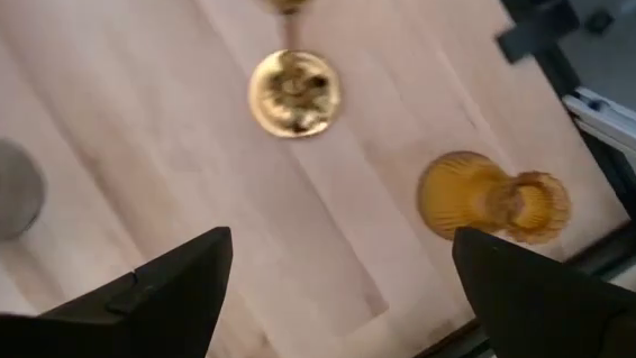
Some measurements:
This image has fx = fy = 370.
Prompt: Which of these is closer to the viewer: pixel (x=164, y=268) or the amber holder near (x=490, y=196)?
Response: pixel (x=164, y=268)

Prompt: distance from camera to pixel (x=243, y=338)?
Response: 278mm

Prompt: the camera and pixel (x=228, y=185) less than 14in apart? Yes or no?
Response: yes

